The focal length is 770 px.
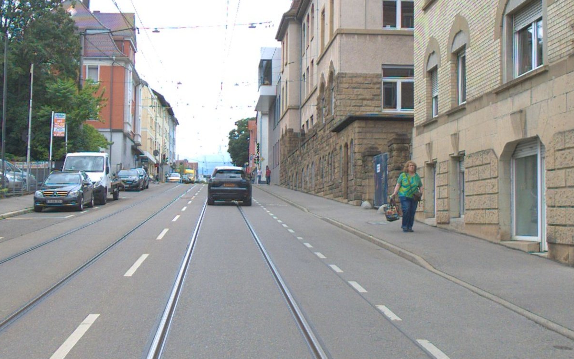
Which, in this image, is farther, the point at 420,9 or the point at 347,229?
the point at 420,9

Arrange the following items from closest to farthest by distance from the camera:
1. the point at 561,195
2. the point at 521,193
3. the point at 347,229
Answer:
the point at 561,195 < the point at 521,193 < the point at 347,229

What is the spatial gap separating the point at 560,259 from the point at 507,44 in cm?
482

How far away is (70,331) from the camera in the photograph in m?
7.45

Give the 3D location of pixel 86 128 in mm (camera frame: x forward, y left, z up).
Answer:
(57803, 15186, 3656)

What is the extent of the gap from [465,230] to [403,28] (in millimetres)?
22169

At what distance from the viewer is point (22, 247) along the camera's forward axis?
15.0m

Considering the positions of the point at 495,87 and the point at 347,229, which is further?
the point at 347,229

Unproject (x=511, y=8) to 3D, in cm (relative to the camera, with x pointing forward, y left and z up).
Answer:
(1622, -463, 337)

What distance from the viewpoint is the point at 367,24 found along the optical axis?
3896 centimetres

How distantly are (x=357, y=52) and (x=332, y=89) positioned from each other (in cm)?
351

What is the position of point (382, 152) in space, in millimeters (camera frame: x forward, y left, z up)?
(30840, -3752, 1026)

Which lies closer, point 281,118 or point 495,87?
point 495,87

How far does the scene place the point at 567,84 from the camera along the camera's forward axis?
1349cm

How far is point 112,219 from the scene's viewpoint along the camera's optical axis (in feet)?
78.0

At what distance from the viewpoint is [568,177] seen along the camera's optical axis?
13.4 m

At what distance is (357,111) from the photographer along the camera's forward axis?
38635 millimetres

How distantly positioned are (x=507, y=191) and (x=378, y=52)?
23.2 meters

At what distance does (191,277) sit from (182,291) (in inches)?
40.9

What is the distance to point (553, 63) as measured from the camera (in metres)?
14.1

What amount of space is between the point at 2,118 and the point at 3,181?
15924 millimetres

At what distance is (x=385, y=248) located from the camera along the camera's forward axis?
54.0 ft

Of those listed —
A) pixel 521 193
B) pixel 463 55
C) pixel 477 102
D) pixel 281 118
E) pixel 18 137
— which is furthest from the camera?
pixel 281 118
